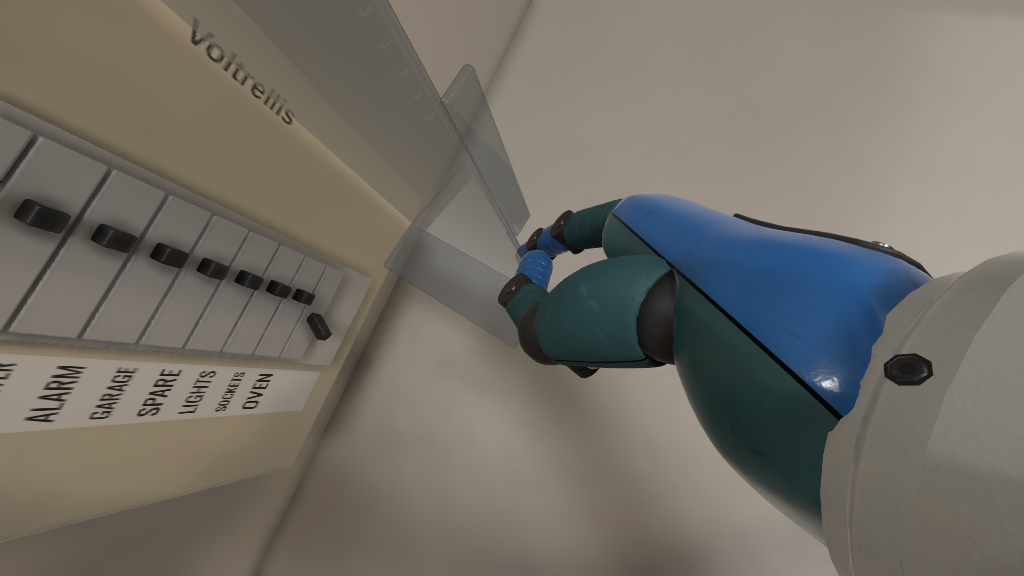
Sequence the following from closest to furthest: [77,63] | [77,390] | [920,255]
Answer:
[77,63], [77,390], [920,255]

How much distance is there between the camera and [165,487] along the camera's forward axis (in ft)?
0.64

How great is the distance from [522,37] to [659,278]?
541 millimetres

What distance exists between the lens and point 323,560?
14.85 inches

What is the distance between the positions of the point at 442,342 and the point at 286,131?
0.27 meters

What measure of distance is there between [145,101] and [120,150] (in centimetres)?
2.1

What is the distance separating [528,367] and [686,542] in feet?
0.67

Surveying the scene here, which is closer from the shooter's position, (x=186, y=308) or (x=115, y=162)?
(x=115, y=162)

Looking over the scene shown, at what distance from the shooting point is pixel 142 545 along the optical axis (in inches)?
10.60

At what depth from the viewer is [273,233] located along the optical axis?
0.20 metres

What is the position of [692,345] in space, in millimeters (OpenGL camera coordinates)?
(34, -11, -68)

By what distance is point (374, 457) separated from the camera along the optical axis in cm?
39.4

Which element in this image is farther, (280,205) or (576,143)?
(576,143)

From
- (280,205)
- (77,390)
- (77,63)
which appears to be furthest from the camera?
(280,205)

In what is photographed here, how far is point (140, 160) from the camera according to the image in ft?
0.47

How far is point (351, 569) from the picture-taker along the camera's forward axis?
1.209ft

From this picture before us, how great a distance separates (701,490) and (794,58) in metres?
0.47

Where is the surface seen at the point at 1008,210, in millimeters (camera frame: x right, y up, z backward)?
(445, 69, -324)

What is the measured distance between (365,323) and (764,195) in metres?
0.45

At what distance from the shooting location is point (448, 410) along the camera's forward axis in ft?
1.28

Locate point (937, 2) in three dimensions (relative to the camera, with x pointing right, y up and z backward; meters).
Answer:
(0.455, 0.305, -0.386)

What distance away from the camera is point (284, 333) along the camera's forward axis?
0.22m

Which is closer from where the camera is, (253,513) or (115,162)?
(115,162)
